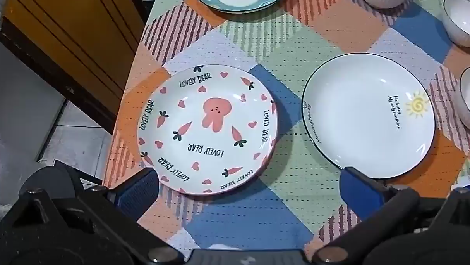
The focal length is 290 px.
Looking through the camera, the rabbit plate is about forty-two centimetres away.
